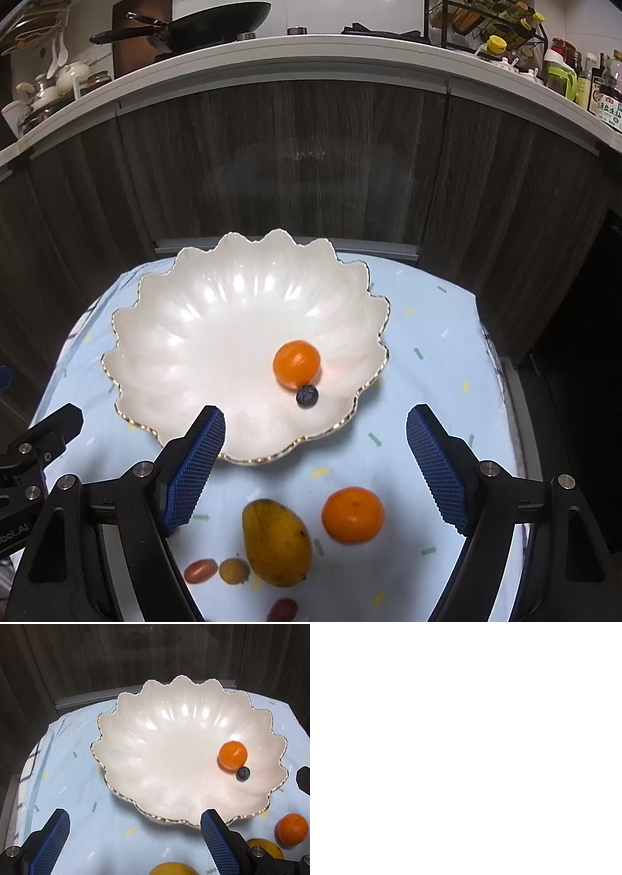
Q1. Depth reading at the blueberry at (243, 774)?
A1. Roughly 27.7 cm from the viewpoint.

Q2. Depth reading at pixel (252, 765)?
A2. Roughly 29.1 cm from the viewpoint.

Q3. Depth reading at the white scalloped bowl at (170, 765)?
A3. Roughly 31.2 cm from the viewpoint.

